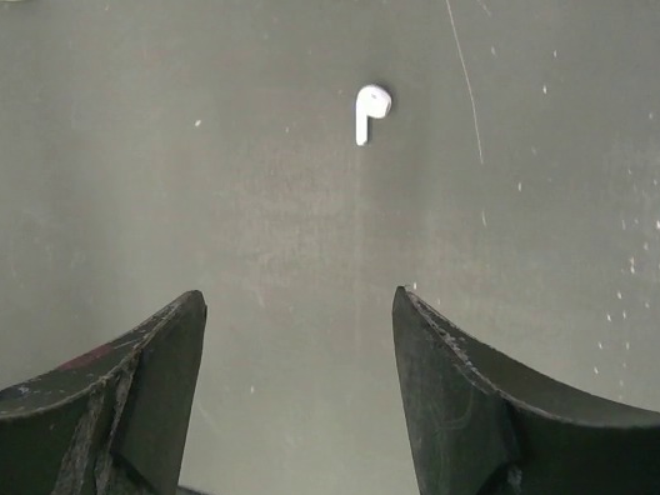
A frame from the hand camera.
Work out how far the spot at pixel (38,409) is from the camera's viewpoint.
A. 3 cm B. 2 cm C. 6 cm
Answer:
C
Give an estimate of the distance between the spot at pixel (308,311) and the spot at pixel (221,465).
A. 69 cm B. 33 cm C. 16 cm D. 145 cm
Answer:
C
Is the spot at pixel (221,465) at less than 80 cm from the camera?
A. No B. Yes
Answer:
B
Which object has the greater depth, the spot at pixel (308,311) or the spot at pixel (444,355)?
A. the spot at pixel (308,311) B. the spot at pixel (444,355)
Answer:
A
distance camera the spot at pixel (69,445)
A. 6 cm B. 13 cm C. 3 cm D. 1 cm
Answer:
A
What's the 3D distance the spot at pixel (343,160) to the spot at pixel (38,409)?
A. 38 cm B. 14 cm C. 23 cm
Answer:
C
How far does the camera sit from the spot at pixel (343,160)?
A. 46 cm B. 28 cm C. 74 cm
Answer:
B
